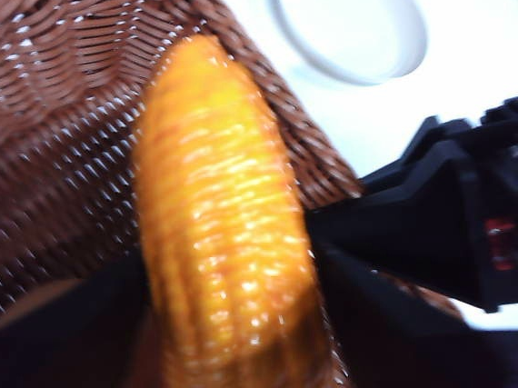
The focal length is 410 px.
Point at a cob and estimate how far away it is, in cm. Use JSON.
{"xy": [224, 238], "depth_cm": 10.8}
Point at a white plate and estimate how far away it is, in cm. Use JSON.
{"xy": [351, 19], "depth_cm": 50.2}
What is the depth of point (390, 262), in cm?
17.7
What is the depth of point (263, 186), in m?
0.114
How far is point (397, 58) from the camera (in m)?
0.492
